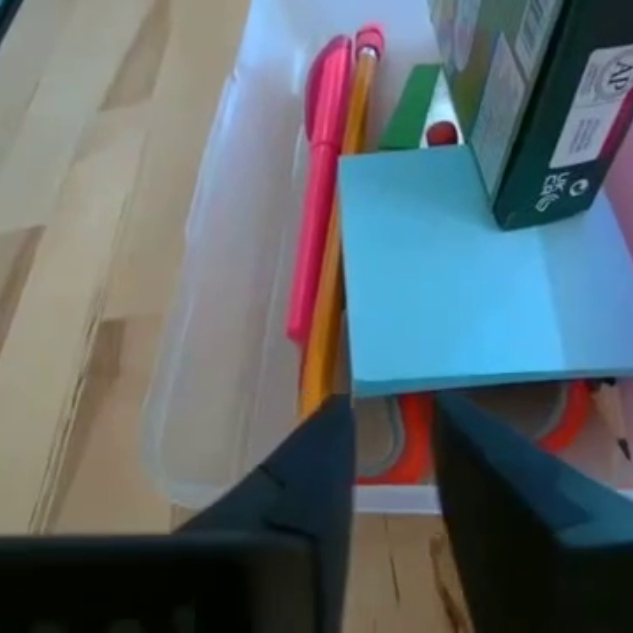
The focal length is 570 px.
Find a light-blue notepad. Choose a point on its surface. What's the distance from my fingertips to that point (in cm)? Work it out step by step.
Where the fingertips would meet: at (402, 416), depth ≈ 10.9 cm
Light-blue notepad: at (486, 306), depth ≈ 14.3 cm
Forward = object depth − fingertip depth = 14.3 − 10.9 = 3.4 cm
Right of the fingertips ≈ 2.4 cm
Down from the fingertips ≈ -2.2 cm
Straight-line distance = √(forward² + right² + down²) = √(3.4² + 2.4² + (-2.2)²) = 4.7 cm
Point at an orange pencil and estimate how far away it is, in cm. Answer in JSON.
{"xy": [322, 350], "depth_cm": 16.4}
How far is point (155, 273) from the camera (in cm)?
21.4
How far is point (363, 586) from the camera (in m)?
0.139
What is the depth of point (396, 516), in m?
0.145
